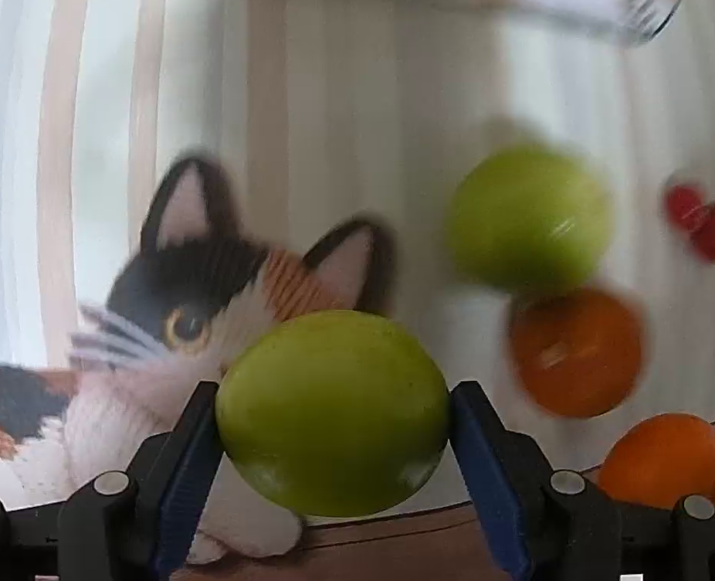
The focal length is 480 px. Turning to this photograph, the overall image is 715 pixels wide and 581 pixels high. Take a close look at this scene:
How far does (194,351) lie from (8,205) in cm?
9.3

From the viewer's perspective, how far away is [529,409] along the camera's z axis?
19.8 cm

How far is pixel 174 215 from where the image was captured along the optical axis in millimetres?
157

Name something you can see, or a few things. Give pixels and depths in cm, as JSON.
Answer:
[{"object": "green fruit", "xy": [332, 412], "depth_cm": 9.9}, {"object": "dull orange fruit", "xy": [576, 350], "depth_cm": 14.9}]

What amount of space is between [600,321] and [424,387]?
0.272 ft

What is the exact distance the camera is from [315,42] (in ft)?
0.531

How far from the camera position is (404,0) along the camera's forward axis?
0.550ft

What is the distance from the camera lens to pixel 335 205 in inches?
6.69

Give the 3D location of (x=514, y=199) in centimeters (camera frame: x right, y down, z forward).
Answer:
(4.7, -2.6, 13.4)

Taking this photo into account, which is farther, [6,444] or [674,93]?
[674,93]

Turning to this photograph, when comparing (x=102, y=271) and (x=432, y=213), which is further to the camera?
(x=432, y=213)

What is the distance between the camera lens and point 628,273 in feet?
0.673

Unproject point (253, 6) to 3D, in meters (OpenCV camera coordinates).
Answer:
(-0.039, -0.109, 0.155)

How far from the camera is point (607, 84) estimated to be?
194 mm

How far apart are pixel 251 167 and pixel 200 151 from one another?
0.020 m

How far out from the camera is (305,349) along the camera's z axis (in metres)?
0.103

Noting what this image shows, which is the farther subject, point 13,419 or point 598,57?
point 598,57

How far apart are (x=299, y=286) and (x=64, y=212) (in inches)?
3.64
